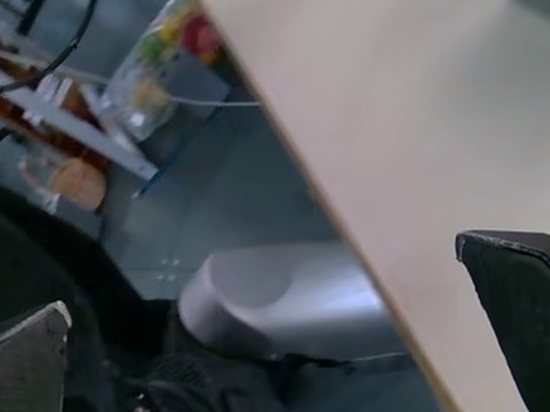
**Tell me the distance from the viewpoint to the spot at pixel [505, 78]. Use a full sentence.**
Looking through the camera, the spot at pixel [505, 78] is about 22.7 centimetres away.

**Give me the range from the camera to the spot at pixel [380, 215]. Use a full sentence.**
The spot at pixel [380, 215] has a depth from the camera of 22.4 centimetres.

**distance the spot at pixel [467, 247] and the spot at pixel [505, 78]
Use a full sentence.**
Measured point to point, the spot at pixel [467, 247] and the spot at pixel [505, 78] are 13.8 centimetres apart.

